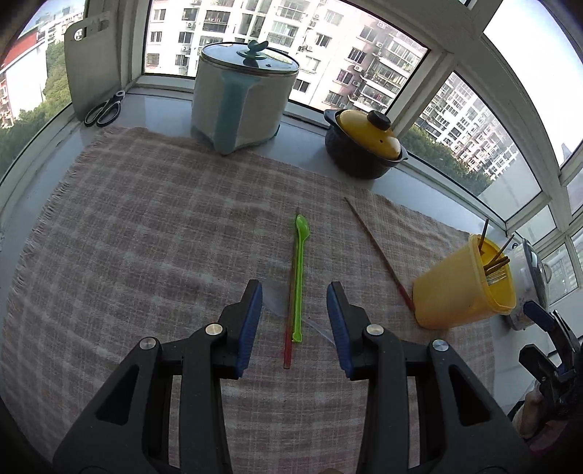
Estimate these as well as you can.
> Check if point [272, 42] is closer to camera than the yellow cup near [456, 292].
No
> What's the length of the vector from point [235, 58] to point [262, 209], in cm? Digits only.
23.5
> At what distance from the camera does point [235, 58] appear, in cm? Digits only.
25.1
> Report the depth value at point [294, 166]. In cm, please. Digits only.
37.9
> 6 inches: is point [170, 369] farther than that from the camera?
No
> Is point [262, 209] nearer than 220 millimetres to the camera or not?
No
